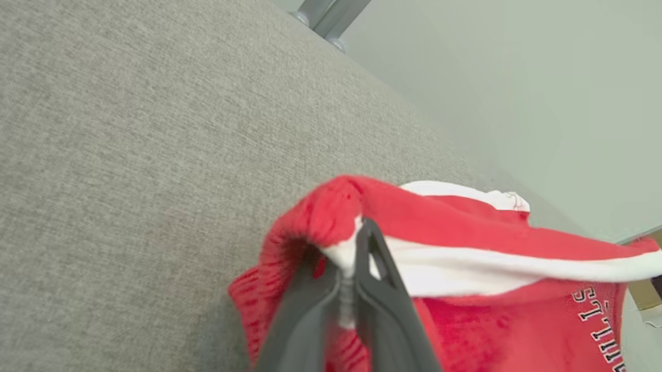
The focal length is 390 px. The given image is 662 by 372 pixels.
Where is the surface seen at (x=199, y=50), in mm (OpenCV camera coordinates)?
(-66, -68, 200)

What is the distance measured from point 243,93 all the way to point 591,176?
35.55 inches

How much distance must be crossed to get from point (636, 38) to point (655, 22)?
31mm

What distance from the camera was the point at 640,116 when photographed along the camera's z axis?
727mm

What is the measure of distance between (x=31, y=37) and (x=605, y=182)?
1029 millimetres

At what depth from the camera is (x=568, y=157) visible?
2.659ft

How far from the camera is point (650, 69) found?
2.141 feet

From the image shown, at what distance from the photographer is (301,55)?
269mm

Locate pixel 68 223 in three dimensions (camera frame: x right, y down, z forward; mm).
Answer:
(-81, 12, 119)

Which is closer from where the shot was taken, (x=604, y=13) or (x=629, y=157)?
(x=604, y=13)

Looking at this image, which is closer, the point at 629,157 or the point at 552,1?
the point at 552,1

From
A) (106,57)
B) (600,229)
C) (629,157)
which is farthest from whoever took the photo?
(600,229)

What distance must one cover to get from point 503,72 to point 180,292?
2.211ft

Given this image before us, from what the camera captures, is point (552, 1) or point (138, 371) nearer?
point (138, 371)

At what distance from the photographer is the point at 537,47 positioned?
0.627 meters

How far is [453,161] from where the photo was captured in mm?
339

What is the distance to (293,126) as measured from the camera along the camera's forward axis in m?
0.214

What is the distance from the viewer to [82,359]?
10.3 centimetres

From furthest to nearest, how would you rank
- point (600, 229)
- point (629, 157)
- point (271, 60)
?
point (600, 229) → point (629, 157) → point (271, 60)

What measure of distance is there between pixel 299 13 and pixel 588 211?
2.773ft

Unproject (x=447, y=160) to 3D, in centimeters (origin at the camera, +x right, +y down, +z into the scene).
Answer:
(9.9, -2.2, 33.1)

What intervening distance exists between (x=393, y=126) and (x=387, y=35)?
374 millimetres

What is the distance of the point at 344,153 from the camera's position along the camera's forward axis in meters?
0.231
